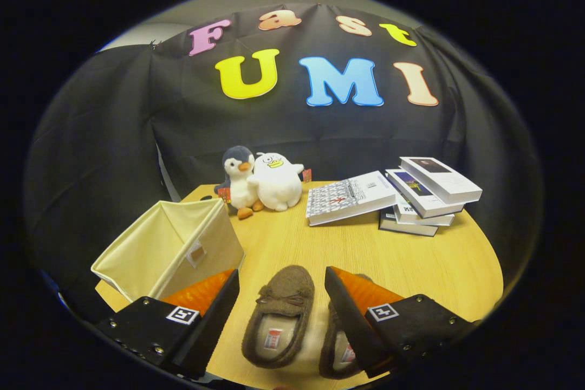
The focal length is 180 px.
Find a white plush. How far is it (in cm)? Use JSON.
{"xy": [275, 179], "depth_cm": 51.0}
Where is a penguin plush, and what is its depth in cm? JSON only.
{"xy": [236, 158], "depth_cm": 48.6}
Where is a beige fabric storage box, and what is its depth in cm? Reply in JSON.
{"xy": [150, 272], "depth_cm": 28.5}
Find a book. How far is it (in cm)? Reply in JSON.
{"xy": [362, 194], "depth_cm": 43.1}
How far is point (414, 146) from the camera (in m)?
0.622
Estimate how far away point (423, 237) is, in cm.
33.0
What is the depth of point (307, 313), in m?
0.229
